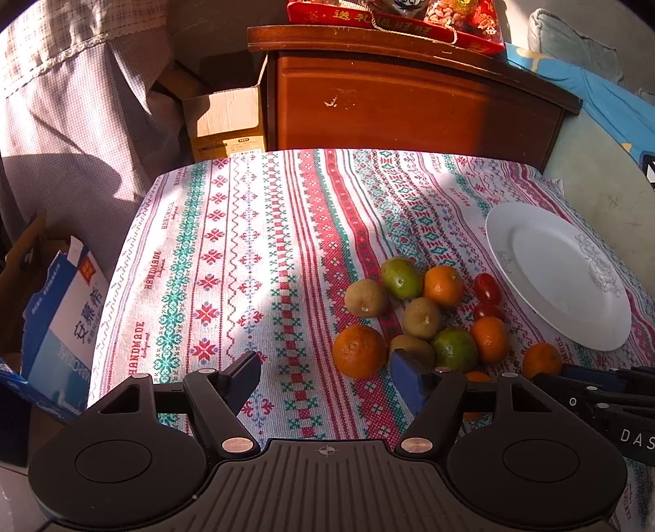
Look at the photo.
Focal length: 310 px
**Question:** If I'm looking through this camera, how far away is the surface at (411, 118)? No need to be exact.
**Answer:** Approximately 34 centimeters.

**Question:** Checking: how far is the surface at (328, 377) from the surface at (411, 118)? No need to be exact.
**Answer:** Around 33 centimeters.

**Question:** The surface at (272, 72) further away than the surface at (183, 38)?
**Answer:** no

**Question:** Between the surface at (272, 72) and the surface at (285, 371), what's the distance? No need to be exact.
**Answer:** Somewhere around 32 centimeters.

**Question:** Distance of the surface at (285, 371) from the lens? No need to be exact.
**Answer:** The depth is 18 centimeters.

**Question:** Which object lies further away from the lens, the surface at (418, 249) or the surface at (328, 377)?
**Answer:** the surface at (418, 249)

